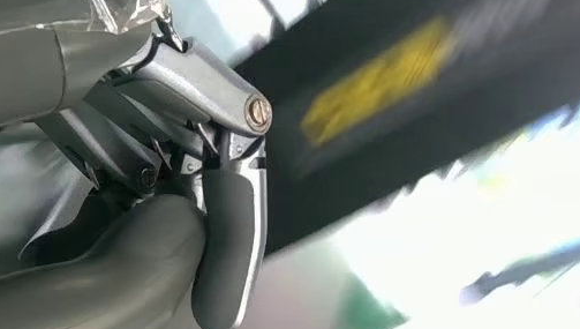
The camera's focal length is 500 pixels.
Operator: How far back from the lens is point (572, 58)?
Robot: 0.290 meters.
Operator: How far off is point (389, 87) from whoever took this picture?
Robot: 0.318 meters.
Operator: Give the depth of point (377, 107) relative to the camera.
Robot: 0.326 meters.
